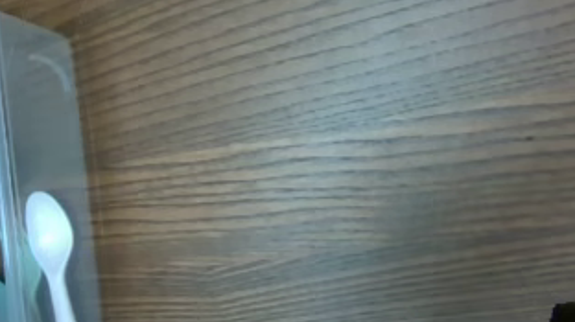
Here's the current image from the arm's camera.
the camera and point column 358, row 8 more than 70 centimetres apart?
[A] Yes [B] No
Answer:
B
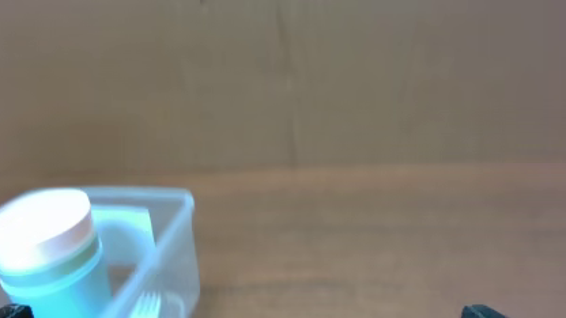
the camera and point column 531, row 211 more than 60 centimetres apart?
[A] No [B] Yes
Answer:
A
